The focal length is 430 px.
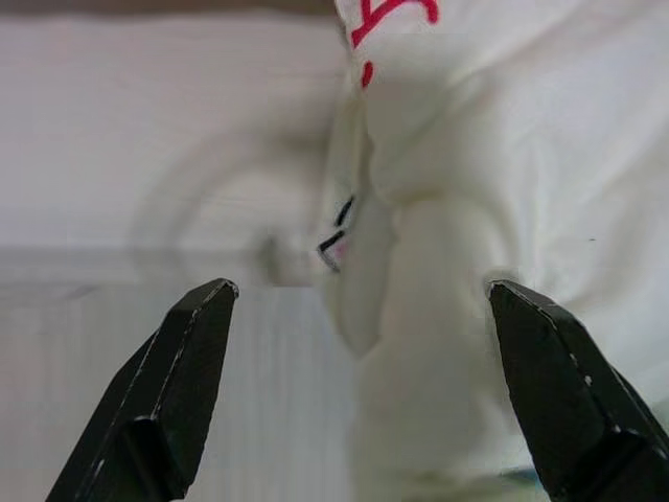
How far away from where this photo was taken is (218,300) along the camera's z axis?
0.09m

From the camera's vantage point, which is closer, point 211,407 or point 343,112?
point 211,407

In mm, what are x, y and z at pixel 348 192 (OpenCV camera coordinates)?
(6, -29, 214)

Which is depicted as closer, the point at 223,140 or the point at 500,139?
the point at 500,139

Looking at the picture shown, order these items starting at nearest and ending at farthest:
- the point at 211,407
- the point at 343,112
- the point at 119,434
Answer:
the point at 119,434, the point at 211,407, the point at 343,112

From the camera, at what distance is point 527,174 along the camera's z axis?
0.11 meters

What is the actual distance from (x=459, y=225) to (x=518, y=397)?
0.04 m

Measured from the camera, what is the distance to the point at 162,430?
6.8 cm

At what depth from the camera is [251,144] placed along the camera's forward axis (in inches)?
7.91

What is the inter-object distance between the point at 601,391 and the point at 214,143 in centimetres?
18.4

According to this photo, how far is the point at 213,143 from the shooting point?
20.3 cm

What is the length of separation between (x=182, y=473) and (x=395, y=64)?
12.7 centimetres

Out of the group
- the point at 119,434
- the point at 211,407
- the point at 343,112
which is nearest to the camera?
the point at 119,434

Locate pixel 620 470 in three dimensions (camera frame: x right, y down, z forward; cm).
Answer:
(4.6, 3.5, 6.7)

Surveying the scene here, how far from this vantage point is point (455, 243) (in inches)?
4.39

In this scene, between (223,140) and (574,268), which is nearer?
(574,268)

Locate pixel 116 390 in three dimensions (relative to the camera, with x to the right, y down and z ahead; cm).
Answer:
(-3.6, 2.3, 6.8)

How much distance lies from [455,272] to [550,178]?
0.04m

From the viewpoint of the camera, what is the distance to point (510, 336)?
97mm

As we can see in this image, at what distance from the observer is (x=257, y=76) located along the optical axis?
0.631 feet

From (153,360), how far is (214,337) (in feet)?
0.07

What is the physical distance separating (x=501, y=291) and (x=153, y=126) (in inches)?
6.99

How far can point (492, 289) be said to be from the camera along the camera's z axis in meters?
0.11
